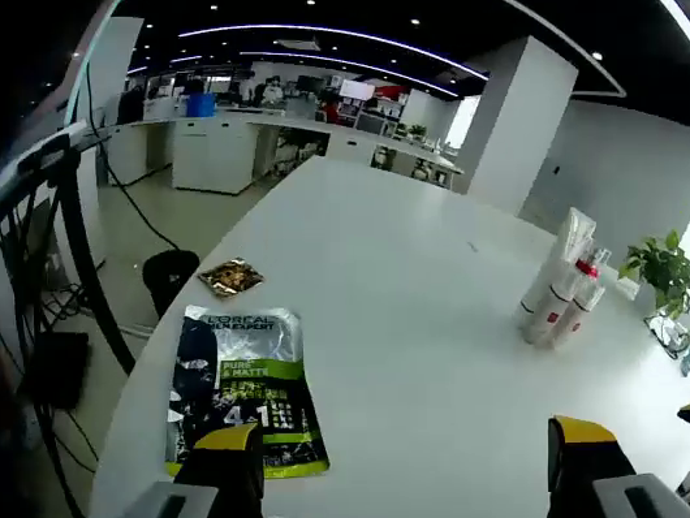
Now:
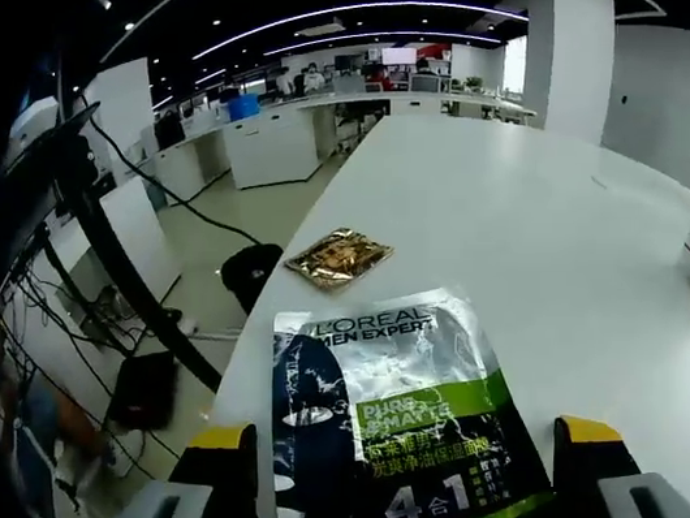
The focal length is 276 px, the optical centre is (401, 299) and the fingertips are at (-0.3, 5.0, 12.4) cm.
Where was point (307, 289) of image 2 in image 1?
[208, 294]
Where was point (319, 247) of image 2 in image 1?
[221, 269]
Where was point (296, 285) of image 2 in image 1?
[202, 290]
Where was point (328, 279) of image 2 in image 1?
[222, 291]
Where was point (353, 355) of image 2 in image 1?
[225, 336]
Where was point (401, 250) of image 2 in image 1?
[274, 279]
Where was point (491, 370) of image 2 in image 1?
[298, 359]
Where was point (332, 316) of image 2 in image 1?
[219, 313]
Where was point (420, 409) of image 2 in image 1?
[253, 369]
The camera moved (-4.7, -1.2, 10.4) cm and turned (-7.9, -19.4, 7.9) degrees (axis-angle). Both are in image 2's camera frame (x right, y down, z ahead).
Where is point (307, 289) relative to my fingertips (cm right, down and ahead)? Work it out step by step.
In image 1: (208, 294)
Lens distortion: too large to triangulate
Depth ≈ 17.6 cm
Right of the camera ≈ -6.2 cm
Down from the camera ≈ -0.7 cm
From the fingertips = (right, down, depth) − fingertips = (-6.2, -0.7, 17.6) − (-0.3, 5.0, 12.4) = (-5.9, -5.7, 5.2) cm
Would closing now pinch that exact spot? no
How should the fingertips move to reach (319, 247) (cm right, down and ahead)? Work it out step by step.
In image 1: (221, 269)
Lens distortion: too large to triangulate
Depth ≈ 20.7 cm
Right of the camera ≈ -6.4 cm
Down from the camera ≈ -4.1 cm
From the fingertips = (right, down, depth) − fingertips = (-6.4, -4.1, 20.7) − (-0.3, 5.0, 12.4) = (-6.1, -9.1, 8.3) cm
Would closing now pinch that exact spot? no
